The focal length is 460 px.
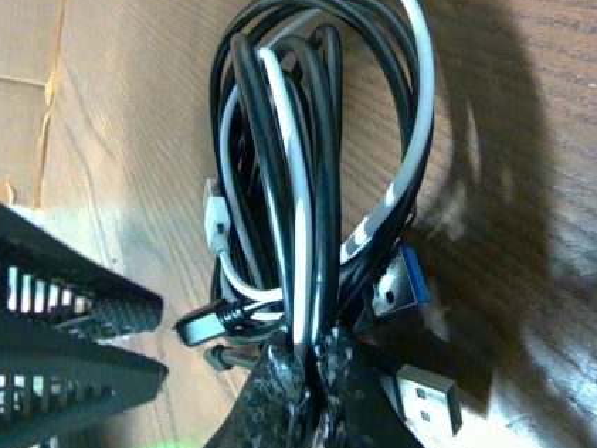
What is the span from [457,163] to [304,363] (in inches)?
2.23

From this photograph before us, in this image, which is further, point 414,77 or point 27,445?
point 27,445

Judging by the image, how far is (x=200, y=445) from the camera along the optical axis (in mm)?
212

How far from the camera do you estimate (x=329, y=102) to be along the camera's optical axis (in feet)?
0.289

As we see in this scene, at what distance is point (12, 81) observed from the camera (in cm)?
65.4

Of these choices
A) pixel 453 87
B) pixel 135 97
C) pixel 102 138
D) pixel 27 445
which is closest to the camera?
pixel 453 87

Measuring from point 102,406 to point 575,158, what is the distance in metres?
0.144

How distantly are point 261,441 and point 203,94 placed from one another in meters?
0.193

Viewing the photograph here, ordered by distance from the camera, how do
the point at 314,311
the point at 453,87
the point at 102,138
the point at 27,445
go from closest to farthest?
the point at 314,311, the point at 453,87, the point at 27,445, the point at 102,138

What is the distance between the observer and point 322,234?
0.084m

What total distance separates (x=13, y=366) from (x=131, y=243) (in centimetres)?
19.5

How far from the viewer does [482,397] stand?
9.8 cm

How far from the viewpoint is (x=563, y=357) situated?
85 millimetres

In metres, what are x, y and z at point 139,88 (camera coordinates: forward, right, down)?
(0.315, -0.109, -0.094)

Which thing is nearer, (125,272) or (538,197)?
(538,197)

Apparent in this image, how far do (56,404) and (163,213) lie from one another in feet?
0.460

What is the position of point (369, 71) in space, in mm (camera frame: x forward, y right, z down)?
(129, 20, -43)

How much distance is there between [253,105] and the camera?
0.286 feet

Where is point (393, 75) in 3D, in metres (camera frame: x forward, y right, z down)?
(0.098, 0.021, -0.032)

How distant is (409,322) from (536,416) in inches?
1.36

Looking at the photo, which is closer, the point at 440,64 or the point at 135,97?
the point at 440,64

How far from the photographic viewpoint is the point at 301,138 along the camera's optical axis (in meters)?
0.086

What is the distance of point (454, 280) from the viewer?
0.104 metres
